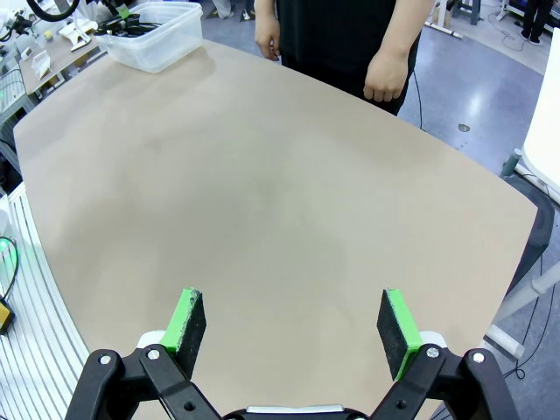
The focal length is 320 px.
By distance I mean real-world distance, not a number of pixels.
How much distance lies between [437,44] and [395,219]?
265.2 centimetres

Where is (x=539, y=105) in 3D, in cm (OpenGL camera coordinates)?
(60.0, 26.1, -52.3)

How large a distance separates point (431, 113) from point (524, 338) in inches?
54.96

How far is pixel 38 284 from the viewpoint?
577 mm

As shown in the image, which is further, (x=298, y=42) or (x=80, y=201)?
(x=298, y=42)

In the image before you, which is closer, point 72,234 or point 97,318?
point 97,318

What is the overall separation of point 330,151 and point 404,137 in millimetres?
130

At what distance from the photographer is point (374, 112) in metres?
0.52

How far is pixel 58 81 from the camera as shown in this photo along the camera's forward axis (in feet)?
5.64

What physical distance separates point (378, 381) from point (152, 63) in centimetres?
77.4

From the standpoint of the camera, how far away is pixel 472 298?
33.1 cm

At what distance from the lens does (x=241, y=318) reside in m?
0.36

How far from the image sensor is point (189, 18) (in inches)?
25.05

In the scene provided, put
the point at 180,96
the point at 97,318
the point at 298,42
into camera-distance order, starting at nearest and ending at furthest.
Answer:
the point at 97,318 < the point at 180,96 < the point at 298,42

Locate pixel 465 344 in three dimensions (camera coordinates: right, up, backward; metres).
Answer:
(0.215, -0.147, -0.303)

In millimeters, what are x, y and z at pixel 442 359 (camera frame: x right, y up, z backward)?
(51, -44, -83)

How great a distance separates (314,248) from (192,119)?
1.152 feet

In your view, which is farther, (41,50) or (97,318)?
(41,50)

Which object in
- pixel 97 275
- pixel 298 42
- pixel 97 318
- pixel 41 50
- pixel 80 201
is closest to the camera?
pixel 97 318

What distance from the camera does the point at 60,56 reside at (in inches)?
54.99

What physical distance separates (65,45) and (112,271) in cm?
203.7

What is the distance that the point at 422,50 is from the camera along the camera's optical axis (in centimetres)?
217.8

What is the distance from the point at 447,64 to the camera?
2036 millimetres
